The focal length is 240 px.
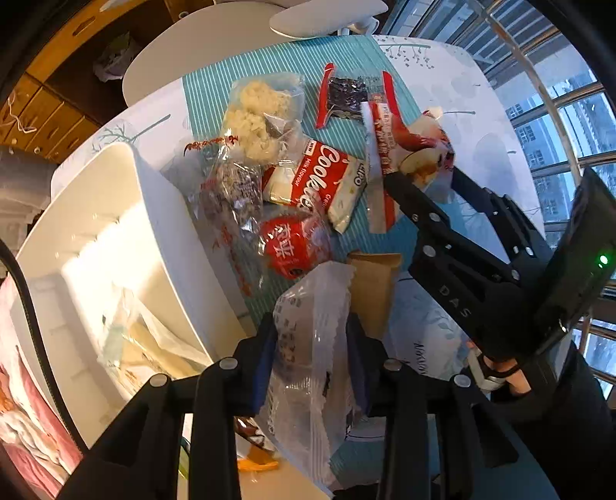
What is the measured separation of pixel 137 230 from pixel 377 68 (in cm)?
30.2

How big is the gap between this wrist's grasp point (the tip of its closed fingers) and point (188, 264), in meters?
0.079

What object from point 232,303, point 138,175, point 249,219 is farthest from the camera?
point 232,303

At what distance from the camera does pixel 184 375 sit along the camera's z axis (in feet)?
0.493

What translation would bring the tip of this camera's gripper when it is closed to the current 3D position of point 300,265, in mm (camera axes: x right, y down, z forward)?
(-4, -32, 32)

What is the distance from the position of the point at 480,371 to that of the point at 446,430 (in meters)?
0.138

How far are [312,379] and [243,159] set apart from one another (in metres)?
0.148

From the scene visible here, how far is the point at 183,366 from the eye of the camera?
15.5cm

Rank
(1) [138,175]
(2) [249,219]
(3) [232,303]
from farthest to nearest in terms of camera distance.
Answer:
(3) [232,303]
(2) [249,219]
(1) [138,175]

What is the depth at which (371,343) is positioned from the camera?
91 mm

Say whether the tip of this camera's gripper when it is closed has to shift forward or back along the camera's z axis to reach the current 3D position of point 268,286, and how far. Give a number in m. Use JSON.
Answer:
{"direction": "forward", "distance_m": 0.062}

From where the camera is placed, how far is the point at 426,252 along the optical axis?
0.347ft

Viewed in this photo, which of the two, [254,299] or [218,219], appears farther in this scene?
[254,299]

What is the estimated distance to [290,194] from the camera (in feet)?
0.591

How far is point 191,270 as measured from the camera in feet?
0.435

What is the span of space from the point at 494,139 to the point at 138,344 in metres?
0.457

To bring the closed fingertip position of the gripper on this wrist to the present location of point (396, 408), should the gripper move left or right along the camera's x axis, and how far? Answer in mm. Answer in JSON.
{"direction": "right", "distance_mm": 27}

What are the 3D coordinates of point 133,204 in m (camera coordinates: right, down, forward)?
(-0.159, -0.052, 0.171)

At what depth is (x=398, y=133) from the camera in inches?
5.23

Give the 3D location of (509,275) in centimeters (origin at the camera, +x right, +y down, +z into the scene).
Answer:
(11.7, 0.8, 9.9)

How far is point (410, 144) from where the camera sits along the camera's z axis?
133mm

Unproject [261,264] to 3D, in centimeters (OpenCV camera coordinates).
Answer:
(-3.5, 0.3, 18.2)

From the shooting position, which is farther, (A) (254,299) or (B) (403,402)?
(A) (254,299)

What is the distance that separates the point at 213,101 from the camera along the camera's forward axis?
0.179 m

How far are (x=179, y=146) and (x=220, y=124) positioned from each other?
0.044 meters

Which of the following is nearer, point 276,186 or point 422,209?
point 422,209

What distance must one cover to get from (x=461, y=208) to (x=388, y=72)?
6.82 inches
